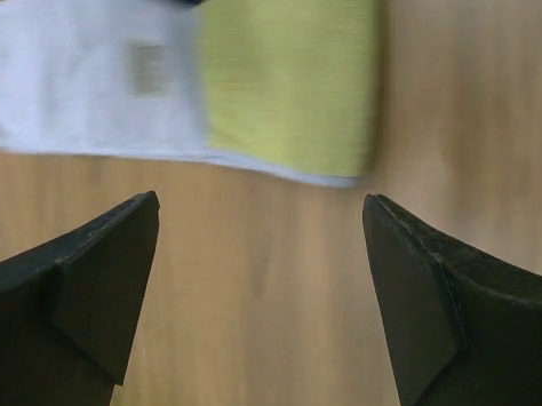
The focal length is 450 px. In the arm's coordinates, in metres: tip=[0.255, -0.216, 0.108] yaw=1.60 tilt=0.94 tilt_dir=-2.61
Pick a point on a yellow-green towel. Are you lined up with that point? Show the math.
Yellow-green towel: pixel (288, 49)
Where the gripper would land if lowered vertically: (352, 172)
Offset right in the image ≈ -0.031 m
Offset up in the image ≈ 0.058 m
Image right, in the arm's axes = (cos(yaw), sin(yaw)) = (cos(1.60), sin(1.60)) = (-0.029, 1.000)
Image up, in the arm's axes = (-sin(yaw), cos(yaw)) = (-1.000, -0.029)
Move = offset right × image right + offset up × image up = -0.031 × (-0.029, 1.000) + 0.058 × (-1.000, -0.029) = (-0.057, -0.033) m
New position = tip + move = (0.255, -0.216) + (-0.057, -0.033) = (0.198, -0.249) m
Length of the move = √((-0.057)² + (-0.033)²) = 0.066 m
Lined up (within 0.02 m)? 0.066 ≥ 0.02, so no
